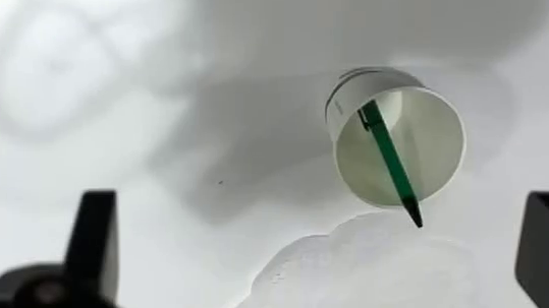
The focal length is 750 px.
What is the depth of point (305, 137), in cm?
60.8
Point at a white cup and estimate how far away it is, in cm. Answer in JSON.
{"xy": [421, 116], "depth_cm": 55.1}
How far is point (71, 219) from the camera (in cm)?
62.5
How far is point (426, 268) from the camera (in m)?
0.656
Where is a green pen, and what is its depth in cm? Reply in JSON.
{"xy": [398, 182], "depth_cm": 51.1}
